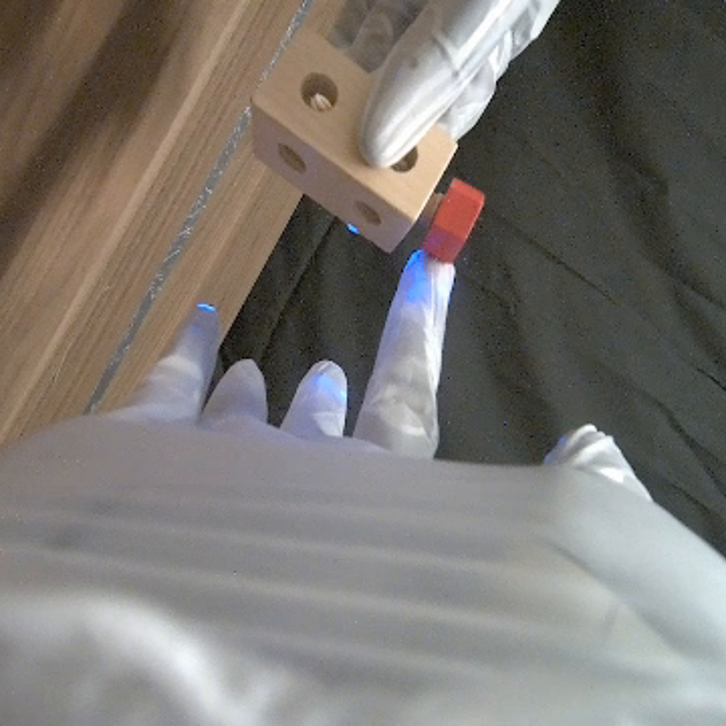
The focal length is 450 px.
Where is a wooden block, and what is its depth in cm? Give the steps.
Pixel: (305, 128)
Edge pixels: (266, 81), (427, 199)
Size in pixels = √((427 - 266)² + (199 - 81)²) = 200 px
Physical size ≈ 5.1 cm
Distance = focal length × physical size / size in pixels = 450 × 5.1 / 200 = 11.5 cm
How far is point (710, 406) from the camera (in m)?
0.644
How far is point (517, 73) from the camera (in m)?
0.638
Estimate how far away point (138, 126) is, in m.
0.255
